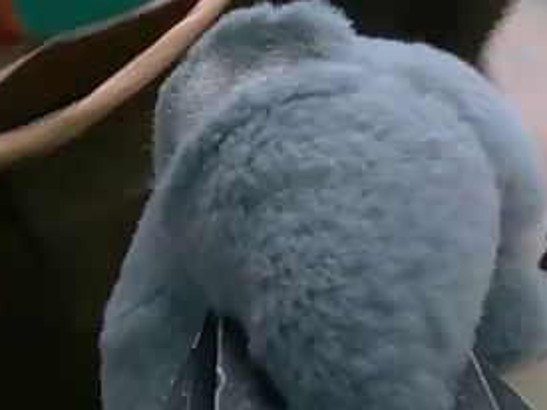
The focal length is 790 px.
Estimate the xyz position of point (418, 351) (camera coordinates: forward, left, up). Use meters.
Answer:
(0.065, -0.012, -0.012)

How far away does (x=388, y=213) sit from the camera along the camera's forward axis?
0.230 feet

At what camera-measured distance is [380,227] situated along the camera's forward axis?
69 millimetres

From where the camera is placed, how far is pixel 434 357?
0.07 meters

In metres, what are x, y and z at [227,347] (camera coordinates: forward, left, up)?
(0.074, 0.004, -0.013)

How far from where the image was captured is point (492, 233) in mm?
75

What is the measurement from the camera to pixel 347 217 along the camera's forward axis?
0.229ft

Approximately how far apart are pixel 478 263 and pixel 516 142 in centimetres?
2.3

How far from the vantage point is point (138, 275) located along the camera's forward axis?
10.0 centimetres

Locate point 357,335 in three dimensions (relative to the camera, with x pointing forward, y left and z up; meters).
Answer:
(0.065, -0.007, -0.011)

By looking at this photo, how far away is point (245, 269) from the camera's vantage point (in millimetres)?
73

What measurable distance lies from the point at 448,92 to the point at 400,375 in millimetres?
35

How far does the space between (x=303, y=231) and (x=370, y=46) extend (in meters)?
0.04

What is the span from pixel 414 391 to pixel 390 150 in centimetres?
2.3

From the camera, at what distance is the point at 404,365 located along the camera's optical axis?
0.212 ft

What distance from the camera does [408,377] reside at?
0.06 meters
